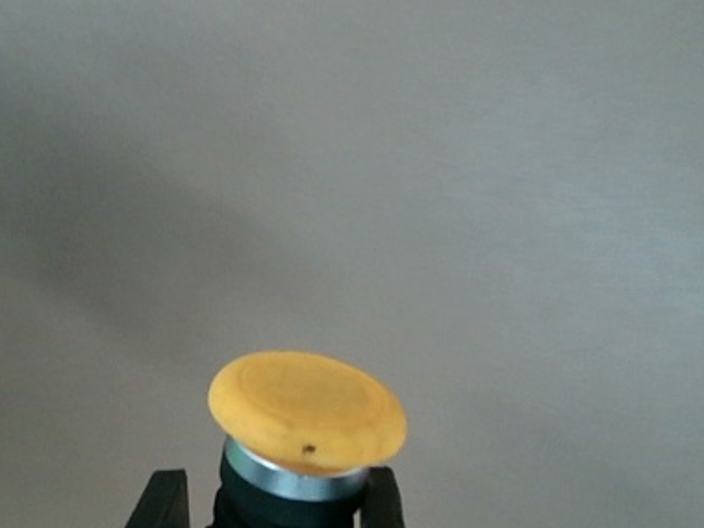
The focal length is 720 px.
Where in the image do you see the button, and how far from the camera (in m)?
[306, 406], 0.139 m

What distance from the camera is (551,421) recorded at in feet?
1.155

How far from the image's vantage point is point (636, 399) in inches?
13.77

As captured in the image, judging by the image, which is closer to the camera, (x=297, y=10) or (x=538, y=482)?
(x=297, y=10)

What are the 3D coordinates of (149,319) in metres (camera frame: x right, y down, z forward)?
(-0.098, 0.027, 0.343)

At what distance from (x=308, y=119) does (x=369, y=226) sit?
0.057 meters

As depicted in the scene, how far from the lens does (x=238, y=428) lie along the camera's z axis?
134 mm

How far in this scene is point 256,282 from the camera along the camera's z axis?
1.114ft

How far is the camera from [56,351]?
0.347m

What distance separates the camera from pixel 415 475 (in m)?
0.358

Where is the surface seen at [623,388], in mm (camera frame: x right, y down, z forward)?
(129, 59, 349)

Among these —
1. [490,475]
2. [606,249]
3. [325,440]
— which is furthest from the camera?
[490,475]

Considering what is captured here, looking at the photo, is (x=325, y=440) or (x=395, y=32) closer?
(x=325, y=440)

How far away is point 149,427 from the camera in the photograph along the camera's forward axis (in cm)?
35.4

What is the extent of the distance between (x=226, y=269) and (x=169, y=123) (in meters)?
0.073

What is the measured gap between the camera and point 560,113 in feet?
1.064
